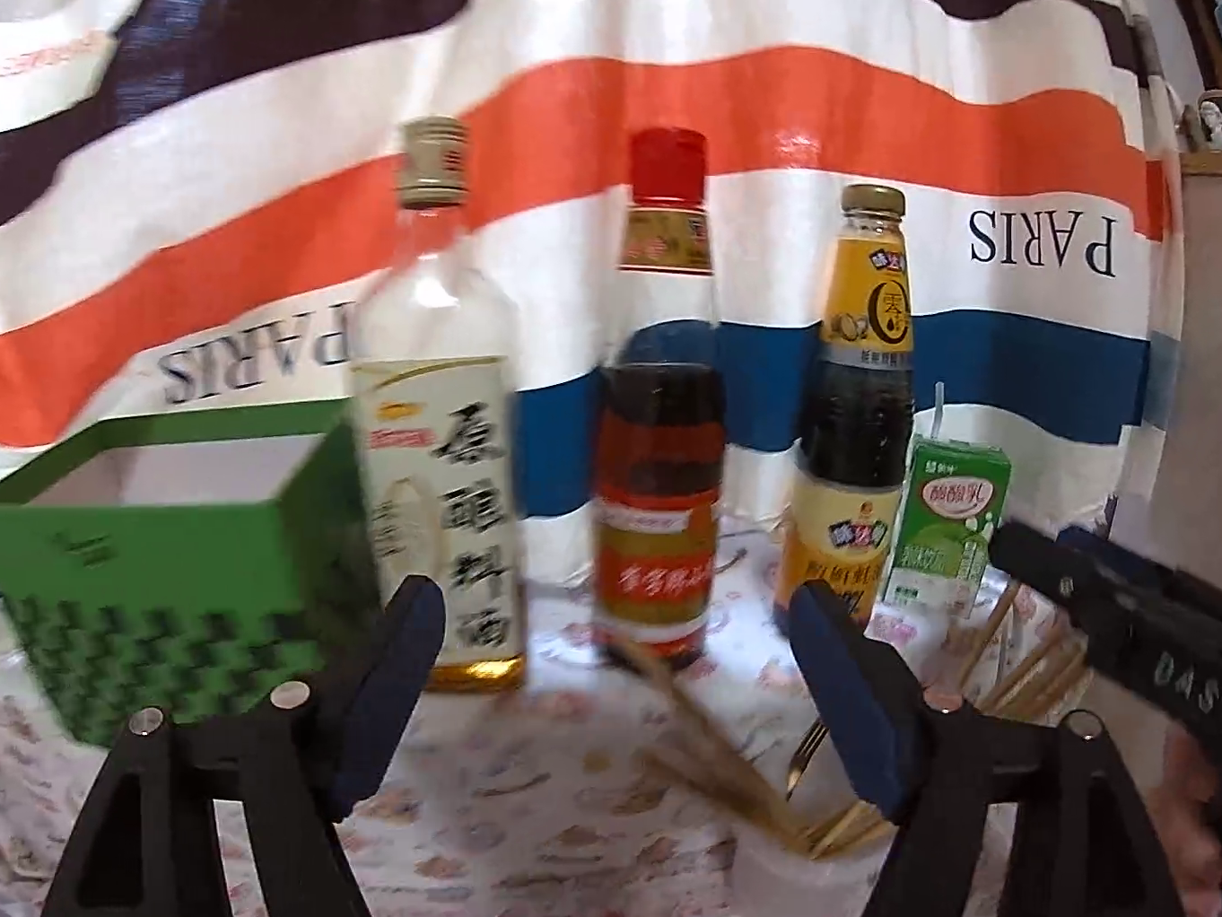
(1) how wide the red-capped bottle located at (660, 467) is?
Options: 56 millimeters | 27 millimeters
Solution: 56 millimeters
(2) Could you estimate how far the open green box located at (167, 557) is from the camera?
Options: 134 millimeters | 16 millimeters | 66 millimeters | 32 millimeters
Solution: 134 millimeters
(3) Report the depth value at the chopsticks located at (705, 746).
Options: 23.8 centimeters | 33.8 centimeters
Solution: 23.8 centimeters
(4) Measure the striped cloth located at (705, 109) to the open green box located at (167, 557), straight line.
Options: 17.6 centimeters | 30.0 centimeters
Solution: 30.0 centimeters
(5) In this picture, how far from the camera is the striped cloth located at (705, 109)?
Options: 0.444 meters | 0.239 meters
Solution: 0.239 meters
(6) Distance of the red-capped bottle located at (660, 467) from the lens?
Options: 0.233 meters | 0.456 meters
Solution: 0.233 meters
